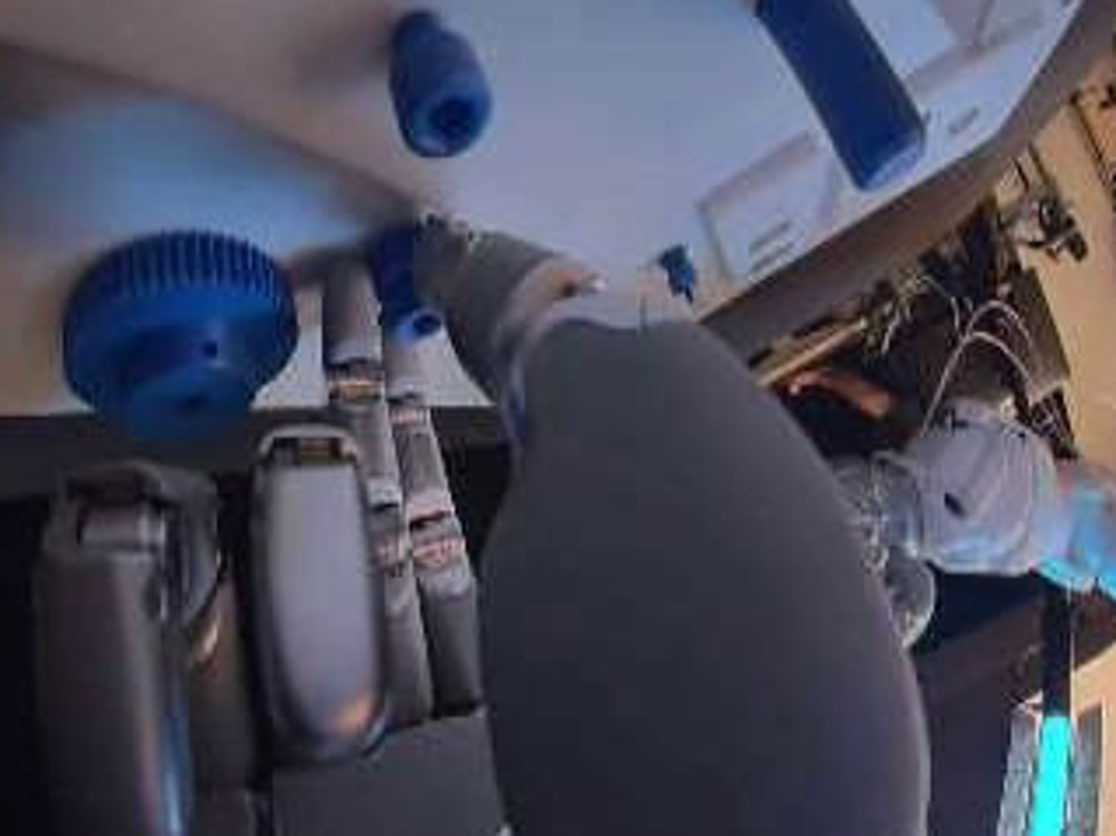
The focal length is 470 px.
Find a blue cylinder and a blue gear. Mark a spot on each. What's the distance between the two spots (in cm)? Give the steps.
Blue cylinder: at (439, 89), depth ≈ 5.4 cm
Blue gear: at (166, 334), depth ≈ 8.7 cm
Gap in the image plane ≈ 6.9 cm
Depth gap = 8.7 − 5.4 = 3.3 cm
Straight-line distance = √(gap in the image plane² + depth gap²) = √(6.9² + 3.3²) = 7.6 cm
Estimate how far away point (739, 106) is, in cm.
10.9
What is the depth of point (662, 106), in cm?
10.0
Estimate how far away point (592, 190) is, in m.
0.129
